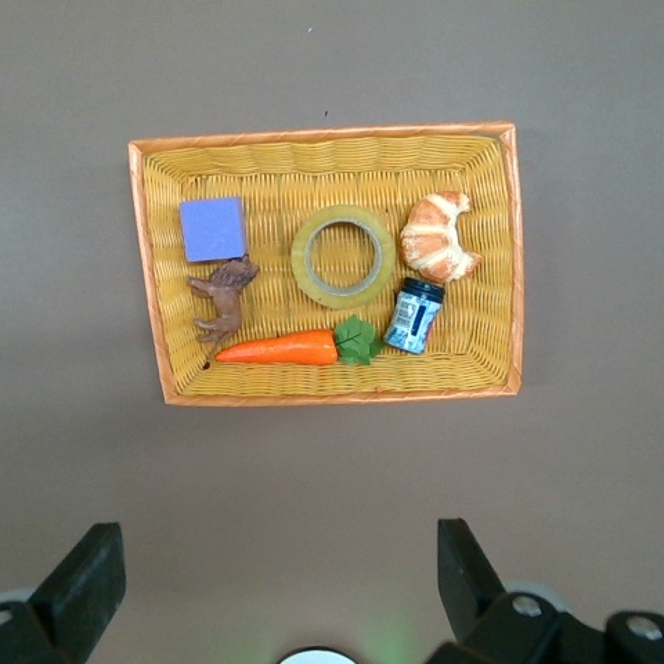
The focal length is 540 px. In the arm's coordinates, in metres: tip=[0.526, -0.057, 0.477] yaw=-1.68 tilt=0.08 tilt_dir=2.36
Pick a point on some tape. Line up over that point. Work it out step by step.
Tape: pixel (331, 296)
Spot straight below the gripper: (323, 313)
Gap right in the picture ≈ 0.009 m
Gap up in the picture ≈ 0.024 m
Picture right, in the arm's axes = (cos(yaw), sin(yaw)) = (cos(-1.68), sin(-1.68)) = (-0.109, -0.994)
Picture up, in the arm's axes = (-sin(yaw), cos(yaw)) = (0.994, -0.109)
Move = gap right · picture right + gap up · picture up = 0.009 · (-0.109, -0.994) + 0.024 · (0.994, -0.109) = (0.023, -0.012) m
Target = tip + move = (0.526, -0.057) + (0.023, -0.012) = (0.549, -0.069) m
Length of the move = √(0.023² + (-0.012)²) = 0.026 m
Lined up before the move (within 0.02 m)? 0.026 ≥ 0.02, so no
